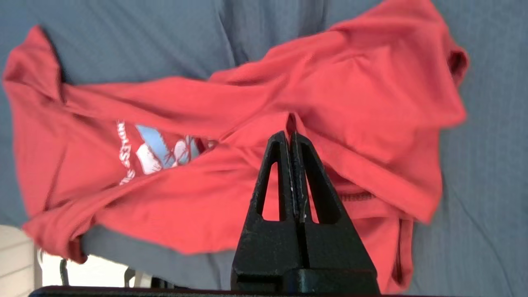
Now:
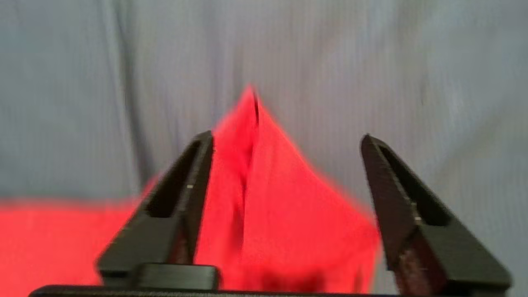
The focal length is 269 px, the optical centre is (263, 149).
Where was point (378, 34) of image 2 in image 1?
out of view
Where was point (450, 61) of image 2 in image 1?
out of view
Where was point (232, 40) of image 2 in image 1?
out of view
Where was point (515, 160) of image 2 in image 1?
out of view
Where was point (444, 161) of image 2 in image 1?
out of view
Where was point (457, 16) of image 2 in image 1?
out of view
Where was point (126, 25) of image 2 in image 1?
out of view
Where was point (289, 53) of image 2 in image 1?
out of view
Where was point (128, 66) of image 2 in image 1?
out of view
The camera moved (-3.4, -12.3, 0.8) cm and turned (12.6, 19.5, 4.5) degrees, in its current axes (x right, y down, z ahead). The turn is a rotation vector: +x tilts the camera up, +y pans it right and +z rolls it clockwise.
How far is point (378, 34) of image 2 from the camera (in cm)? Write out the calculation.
Same point in image 1: out of view, so can't triangulate
Estimated depth ≈ 29.6 cm
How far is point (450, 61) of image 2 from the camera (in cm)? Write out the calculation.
Same point in image 1: out of view, so can't triangulate
Estimated depth ≈ 28.2 cm
